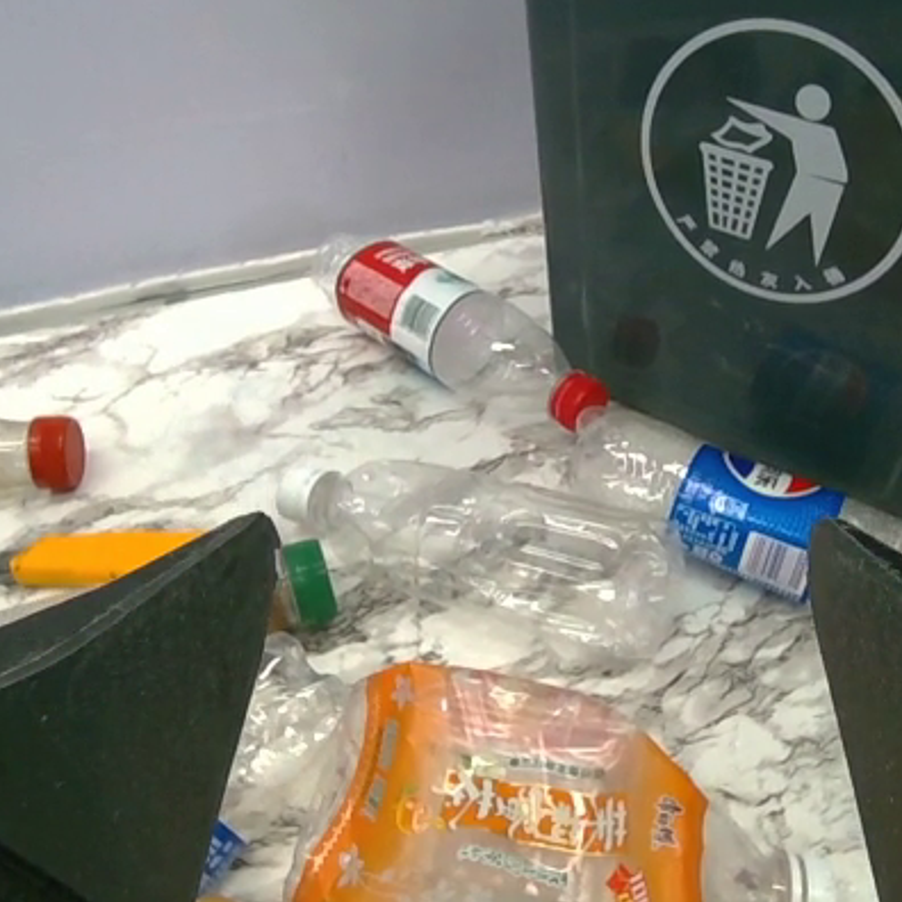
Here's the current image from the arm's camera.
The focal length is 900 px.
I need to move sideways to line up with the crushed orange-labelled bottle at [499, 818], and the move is 0.023 m left.
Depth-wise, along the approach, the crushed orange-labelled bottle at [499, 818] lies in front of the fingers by 0.018 m.
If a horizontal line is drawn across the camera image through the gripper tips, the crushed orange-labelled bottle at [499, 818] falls below it.
